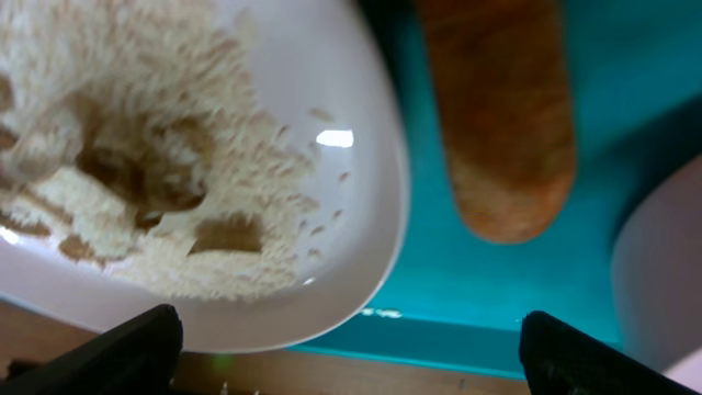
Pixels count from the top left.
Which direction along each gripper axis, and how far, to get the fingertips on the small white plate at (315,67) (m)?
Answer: Go 0.008 meters to the left, 0.063 meters up and 0.021 meters forward.
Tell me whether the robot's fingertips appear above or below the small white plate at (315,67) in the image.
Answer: The robot's fingertips appear below the small white plate at (315,67) in the image.
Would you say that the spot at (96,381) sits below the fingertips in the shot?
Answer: Yes.
